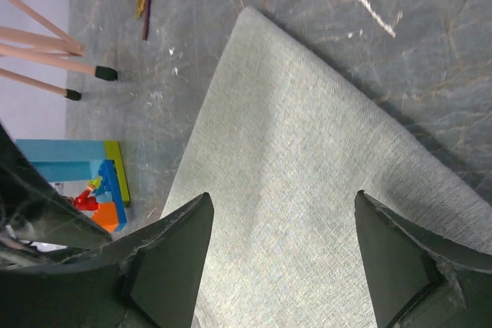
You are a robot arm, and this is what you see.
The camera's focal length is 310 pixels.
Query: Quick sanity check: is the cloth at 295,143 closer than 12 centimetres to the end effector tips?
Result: Yes
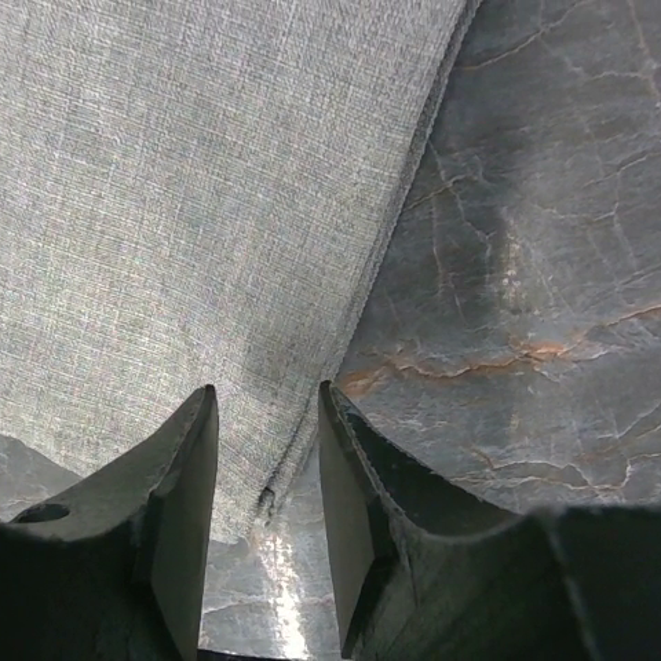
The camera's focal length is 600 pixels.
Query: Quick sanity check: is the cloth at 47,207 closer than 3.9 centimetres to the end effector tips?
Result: No
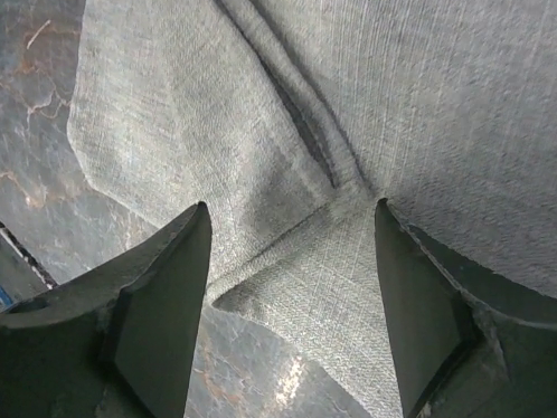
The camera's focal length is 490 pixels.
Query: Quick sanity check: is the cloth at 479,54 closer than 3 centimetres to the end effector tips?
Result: No
